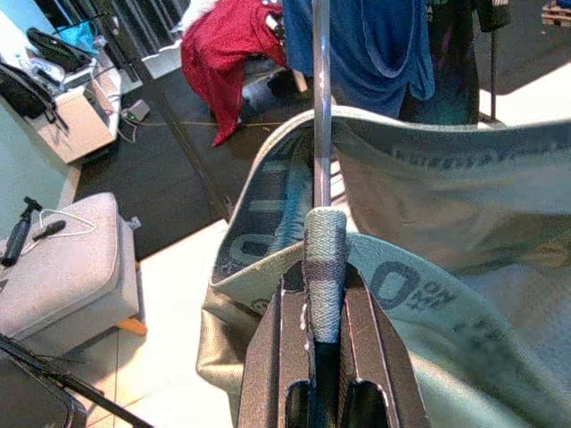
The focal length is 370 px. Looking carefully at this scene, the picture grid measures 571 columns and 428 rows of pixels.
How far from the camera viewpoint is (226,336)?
136 millimetres

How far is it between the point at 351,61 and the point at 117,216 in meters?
0.832

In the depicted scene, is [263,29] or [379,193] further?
[263,29]

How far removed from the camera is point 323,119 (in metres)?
0.115

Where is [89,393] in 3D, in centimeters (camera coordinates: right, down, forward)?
(-40.2, 36.5, 72.1)

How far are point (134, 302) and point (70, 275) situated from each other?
18.0 cm

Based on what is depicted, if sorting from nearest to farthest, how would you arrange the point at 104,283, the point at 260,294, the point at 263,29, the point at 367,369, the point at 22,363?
the point at 367,369
the point at 260,294
the point at 22,363
the point at 104,283
the point at 263,29

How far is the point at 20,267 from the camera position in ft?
3.154

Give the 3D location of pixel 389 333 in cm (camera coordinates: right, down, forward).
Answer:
(2.1, 2.5, 7.5)

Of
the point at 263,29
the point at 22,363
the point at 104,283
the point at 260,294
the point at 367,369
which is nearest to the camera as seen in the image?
the point at 367,369

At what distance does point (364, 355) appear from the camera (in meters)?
0.069

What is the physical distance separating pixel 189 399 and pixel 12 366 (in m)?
0.381

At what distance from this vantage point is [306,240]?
87 millimetres

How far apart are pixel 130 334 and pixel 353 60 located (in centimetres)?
101.3

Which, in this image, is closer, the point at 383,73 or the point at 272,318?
the point at 272,318

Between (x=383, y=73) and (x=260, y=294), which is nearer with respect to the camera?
(x=260, y=294)

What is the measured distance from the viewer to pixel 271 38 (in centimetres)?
157.2

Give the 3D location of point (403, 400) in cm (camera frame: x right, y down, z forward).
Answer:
(2.0, 3.3, 6.4)

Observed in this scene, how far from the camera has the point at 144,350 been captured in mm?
1022

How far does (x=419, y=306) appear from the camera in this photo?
0.390 ft

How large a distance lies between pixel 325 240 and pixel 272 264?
0.036m

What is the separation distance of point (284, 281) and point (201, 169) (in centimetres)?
86.7

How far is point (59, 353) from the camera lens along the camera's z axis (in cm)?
94.5
